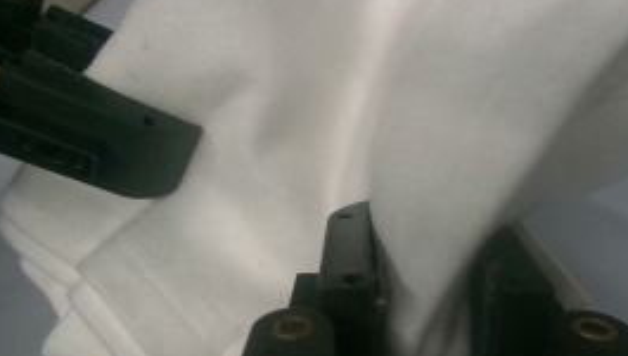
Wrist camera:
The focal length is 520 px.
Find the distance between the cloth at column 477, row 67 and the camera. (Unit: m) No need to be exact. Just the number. 0.08
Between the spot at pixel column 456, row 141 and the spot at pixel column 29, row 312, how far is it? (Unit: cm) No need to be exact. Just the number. 23
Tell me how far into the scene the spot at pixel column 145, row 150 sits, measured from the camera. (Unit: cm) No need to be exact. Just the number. 10
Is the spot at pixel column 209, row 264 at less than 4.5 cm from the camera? No
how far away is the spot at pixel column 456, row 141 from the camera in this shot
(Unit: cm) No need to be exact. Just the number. 8
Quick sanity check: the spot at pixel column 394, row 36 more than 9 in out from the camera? No
